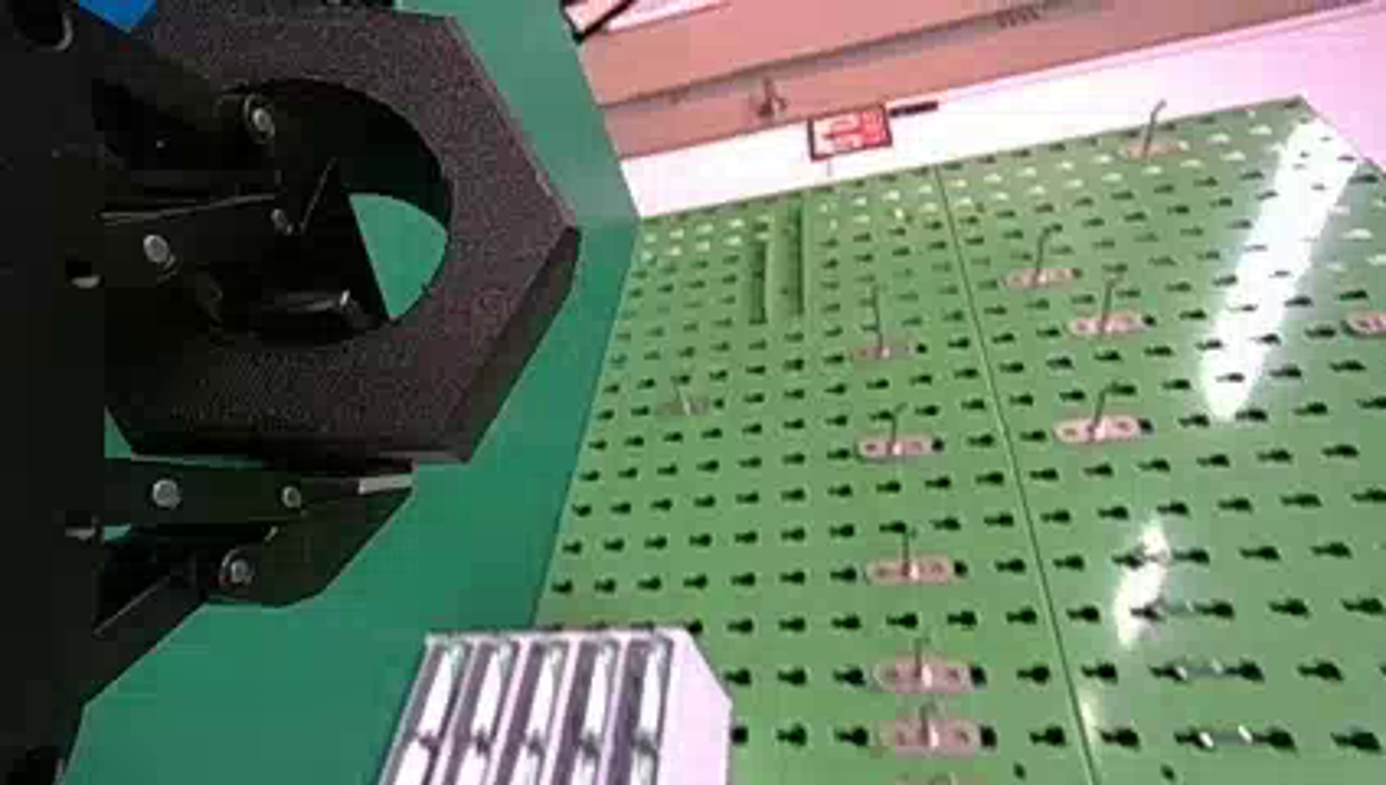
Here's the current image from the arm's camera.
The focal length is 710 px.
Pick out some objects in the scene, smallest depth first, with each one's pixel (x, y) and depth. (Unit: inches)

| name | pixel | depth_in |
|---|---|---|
| metal pegboard hook | [926, 734] | 22.2 |
| green pegboard | [1050, 462] | 27.6 |
| metal pegboard hook | [1099, 426] | 28.1 |
| metal pegboard hook | [897, 446] | 30.1 |
| metal pegboard hook | [1106, 325] | 31.5 |
| metal pegboard hook | [880, 345] | 34.0 |
| metal pegboard hook | [1037, 276] | 35.0 |

